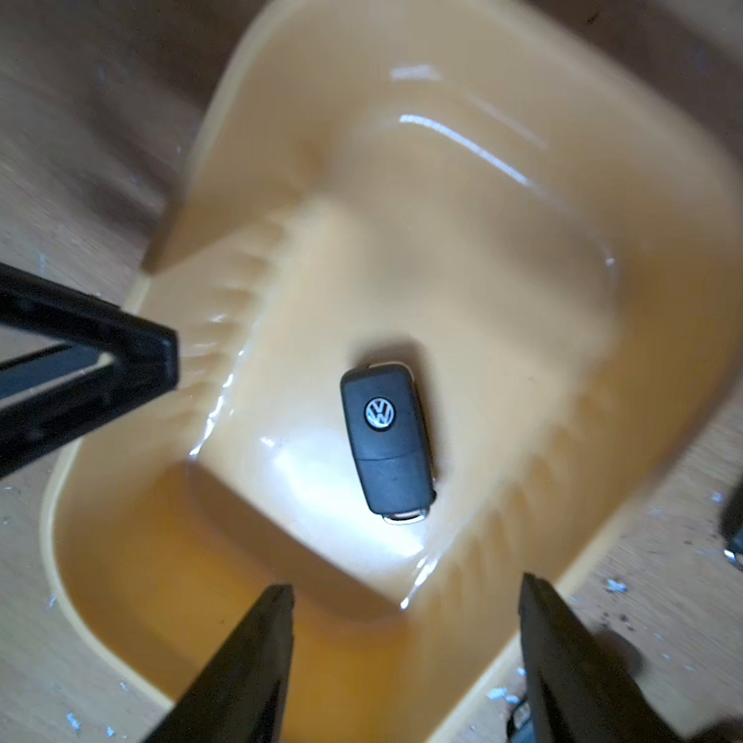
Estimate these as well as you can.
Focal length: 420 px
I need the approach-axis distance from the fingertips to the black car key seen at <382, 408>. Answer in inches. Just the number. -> 3.4
